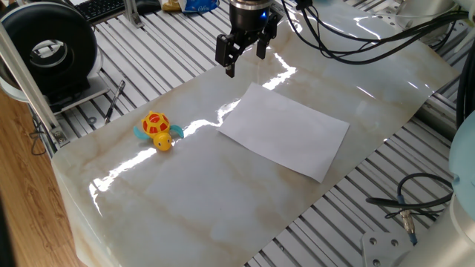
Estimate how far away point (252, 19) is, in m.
0.620
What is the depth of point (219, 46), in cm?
65.8
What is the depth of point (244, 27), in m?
0.634
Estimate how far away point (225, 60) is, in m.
0.671
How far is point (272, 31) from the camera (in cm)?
71.9
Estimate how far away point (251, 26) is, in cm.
63.1
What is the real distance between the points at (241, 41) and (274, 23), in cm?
9.0
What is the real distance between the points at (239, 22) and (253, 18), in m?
0.028
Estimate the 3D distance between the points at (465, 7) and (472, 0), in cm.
1.8
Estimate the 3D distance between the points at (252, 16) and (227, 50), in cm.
7.9
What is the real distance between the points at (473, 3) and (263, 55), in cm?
44.5
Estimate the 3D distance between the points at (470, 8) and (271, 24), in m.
0.397
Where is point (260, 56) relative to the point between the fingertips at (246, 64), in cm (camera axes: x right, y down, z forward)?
3.2, -2.2, 1.7
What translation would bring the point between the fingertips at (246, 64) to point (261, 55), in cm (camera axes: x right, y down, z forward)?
3.5, -2.3, 1.0
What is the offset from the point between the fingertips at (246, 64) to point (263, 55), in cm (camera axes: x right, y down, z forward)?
3.8, -2.1, 0.8
